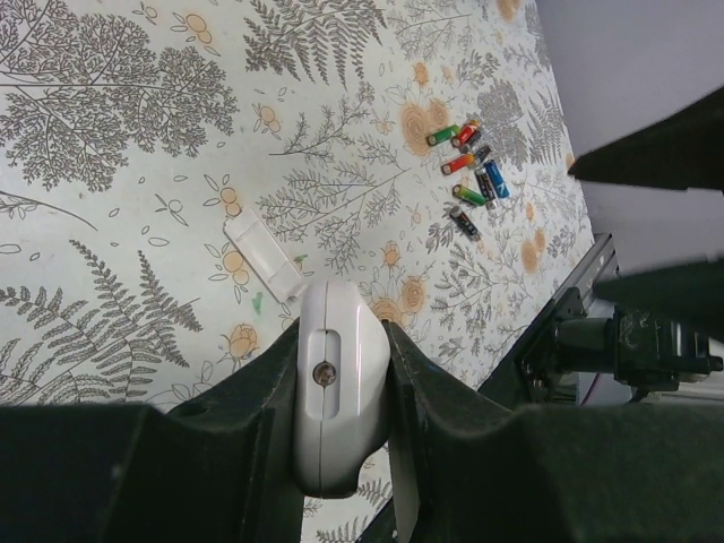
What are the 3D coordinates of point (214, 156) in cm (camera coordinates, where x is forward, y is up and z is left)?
(24.2, 6.5, 7.6)

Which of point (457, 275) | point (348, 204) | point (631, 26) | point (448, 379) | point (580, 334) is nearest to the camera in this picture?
point (448, 379)

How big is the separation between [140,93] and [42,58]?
0.133 feet

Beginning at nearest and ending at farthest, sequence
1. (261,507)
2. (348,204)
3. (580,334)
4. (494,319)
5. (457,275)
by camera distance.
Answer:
(261,507) → (348,204) → (457,275) → (494,319) → (580,334)

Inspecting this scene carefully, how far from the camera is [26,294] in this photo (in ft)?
0.58

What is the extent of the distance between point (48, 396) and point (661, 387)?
1.608ft

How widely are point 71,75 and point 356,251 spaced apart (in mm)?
187

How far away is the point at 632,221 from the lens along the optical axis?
687 millimetres

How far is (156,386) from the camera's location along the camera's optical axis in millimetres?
209

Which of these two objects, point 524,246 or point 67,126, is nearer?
point 67,126

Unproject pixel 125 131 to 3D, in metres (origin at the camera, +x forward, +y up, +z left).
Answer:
(0.210, 0.069, 0.109)

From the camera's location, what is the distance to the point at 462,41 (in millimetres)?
446

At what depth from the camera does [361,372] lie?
95 millimetres

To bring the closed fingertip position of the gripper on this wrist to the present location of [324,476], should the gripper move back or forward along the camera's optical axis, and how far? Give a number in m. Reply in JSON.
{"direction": "back", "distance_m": 0.060}

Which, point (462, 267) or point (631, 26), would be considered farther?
point (631, 26)

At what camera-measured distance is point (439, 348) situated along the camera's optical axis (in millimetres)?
368

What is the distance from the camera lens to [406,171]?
360 mm

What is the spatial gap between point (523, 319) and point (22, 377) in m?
0.44

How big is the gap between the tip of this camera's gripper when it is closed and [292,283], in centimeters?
12.5

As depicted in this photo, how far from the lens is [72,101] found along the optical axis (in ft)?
0.64

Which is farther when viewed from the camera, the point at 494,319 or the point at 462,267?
the point at 494,319

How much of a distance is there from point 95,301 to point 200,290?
0.05 metres

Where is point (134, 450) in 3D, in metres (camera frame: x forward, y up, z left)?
(0.034, -0.013, 0.017)

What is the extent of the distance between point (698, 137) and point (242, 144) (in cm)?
22.4

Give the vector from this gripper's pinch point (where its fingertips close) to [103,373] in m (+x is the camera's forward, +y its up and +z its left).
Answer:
(0.044, -0.025, 0.108)

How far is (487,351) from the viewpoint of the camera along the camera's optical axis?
420 mm

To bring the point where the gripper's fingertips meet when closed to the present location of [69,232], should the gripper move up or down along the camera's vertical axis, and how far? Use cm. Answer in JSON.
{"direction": "up", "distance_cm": 3.7}
